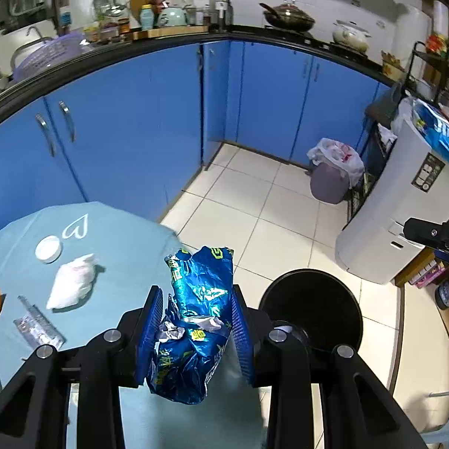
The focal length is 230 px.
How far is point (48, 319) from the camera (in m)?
0.221
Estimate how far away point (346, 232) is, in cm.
89.7
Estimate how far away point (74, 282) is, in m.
0.225
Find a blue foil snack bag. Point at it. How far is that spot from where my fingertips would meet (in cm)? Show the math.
Where the fingertips would meet: pixel (194, 300), depth ~ 13.1 cm
Blue foil snack bag: pixel (194, 329), depth ~ 9.3 cm
Forward = object depth - fingertip depth = 9.3 - 13.1 = -3.8 cm
Right of the fingertips ~ 0.0 cm
Down from the fingertips ~ 0.3 cm
Distance = sqrt(forward**2 + right**2 + down**2) = sqrt((-3.8)**2 + 0.0**2 + 0.3**2) = 3.8 cm
